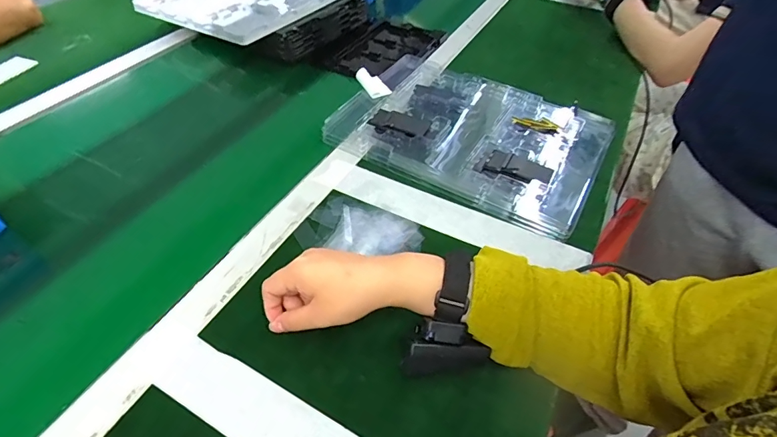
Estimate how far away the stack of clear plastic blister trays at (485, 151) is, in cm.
59.4
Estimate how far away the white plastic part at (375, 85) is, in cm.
63.4
